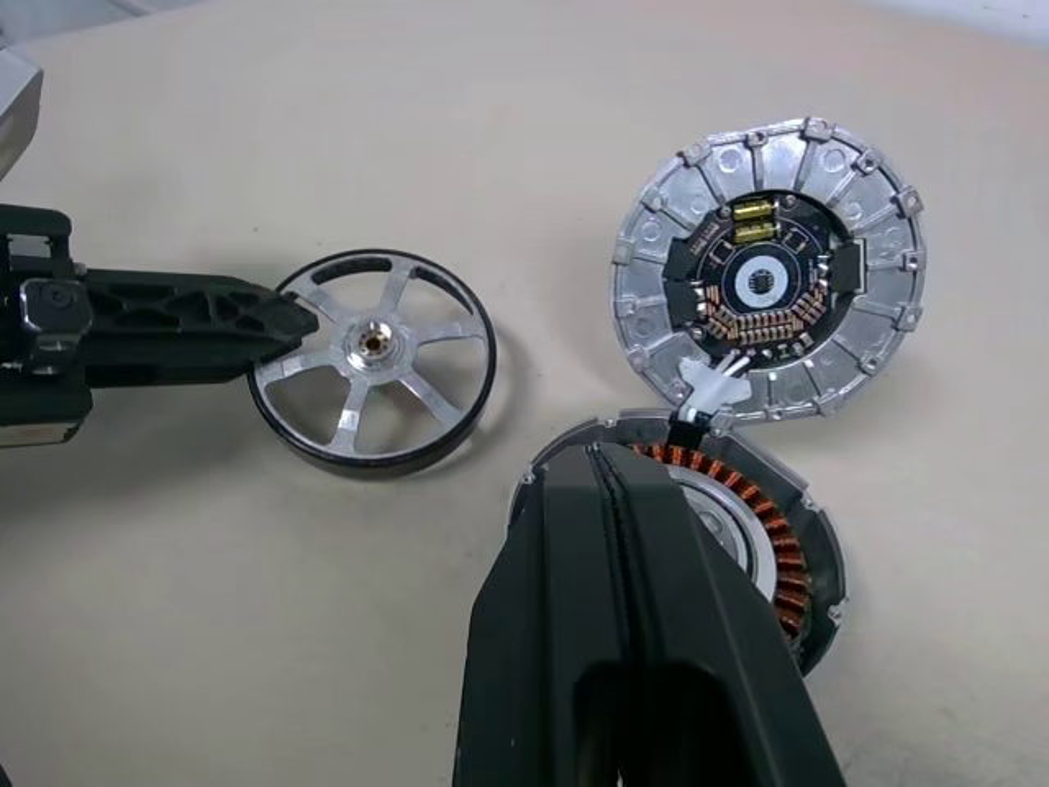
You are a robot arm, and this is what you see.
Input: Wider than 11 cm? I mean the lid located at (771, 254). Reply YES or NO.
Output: NO
